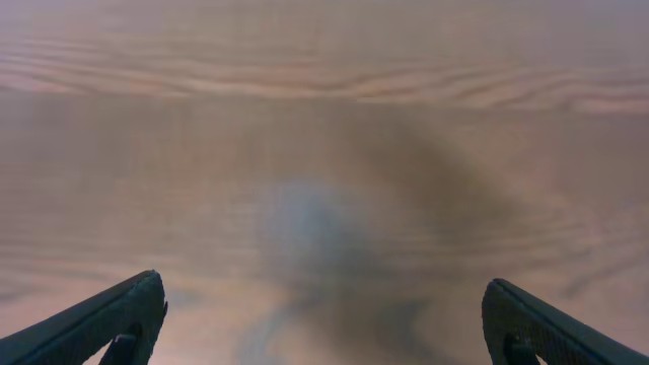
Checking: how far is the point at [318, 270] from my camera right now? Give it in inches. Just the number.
9.1
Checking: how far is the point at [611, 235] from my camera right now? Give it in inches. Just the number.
9.9
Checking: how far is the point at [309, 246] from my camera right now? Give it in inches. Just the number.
9.4
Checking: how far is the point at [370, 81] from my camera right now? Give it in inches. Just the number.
12.8
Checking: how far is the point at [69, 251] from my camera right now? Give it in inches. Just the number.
9.0
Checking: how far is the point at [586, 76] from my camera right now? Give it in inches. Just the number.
13.5
